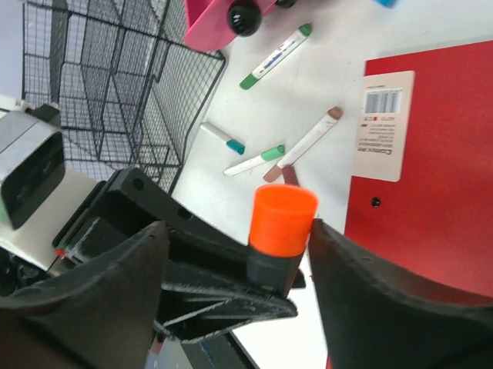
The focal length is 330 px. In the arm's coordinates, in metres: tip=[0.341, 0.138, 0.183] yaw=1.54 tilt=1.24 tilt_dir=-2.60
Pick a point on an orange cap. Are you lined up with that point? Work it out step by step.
Orange cap: at (284, 203)
Going straight down, the gripper lands at: (419, 217)
Gap right in the picture ~ 0.018 m (measured in the arm's xy plane; from this camera angle, the point appears left of the landing spot)
Gap up in the picture ~ 0.011 m
Picture right, in the arm's axes = (cos(yaw), sin(yaw)) = (cos(1.54), sin(1.54)) = (0.031, 1.000)
Picture up, in the arm's axes = (-sin(yaw), cos(yaw)) = (-1.000, 0.031)
Move = gap right * picture right + gap up * picture up = 0.018 * (0.031, 1.000) + 0.011 * (-1.000, 0.031) = (-0.010, 0.018) m
New position = tip + move = (0.341, 0.138) + (-0.010, 0.018) = (0.331, 0.156) m
Distance to move = sqrt((-0.010)**2 + 0.018**2) = 0.021 m
Lined up (within 0.02 m)? 0.021 >= 0.02, so no
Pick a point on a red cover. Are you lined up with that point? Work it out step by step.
Red cover: at (436, 227)
Going straight down, the gripper lands at: (419, 217)
Gap right in the picture ~ 0.011 m
Gap up in the picture ~ -0.007 m
Picture right, in the arm's axes = (cos(yaw), sin(yaw)) = (cos(1.54), sin(1.54)) = (0.031, 1.000)
Picture up, in the arm's axes = (-sin(yaw), cos(yaw)) = (-1.000, 0.031)
Move = gap right * picture right + gap up * picture up = 0.011 * (0.031, 1.000) + (-0.007) * (-1.000, 0.031) = (0.007, 0.011) m
New position = tip + move = (0.341, 0.138) + (0.007, 0.011) = (0.348, 0.149) m
Distance to move = sqrt(0.007**2 + 0.011**2) = 0.013 m
Lined up (within 0.02 m)? 0.013 < 0.02, so yes
